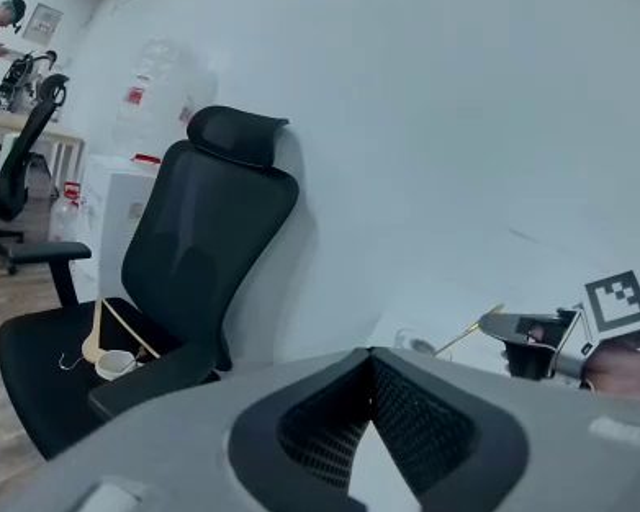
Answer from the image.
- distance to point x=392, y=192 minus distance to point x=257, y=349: -0.271 meters.
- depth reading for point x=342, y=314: 0.708 meters.
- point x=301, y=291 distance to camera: 0.762 meters.
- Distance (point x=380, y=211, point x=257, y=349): 0.637 meters.
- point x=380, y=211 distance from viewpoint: 0.623 meters.
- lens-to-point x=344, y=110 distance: 0.634 meters.
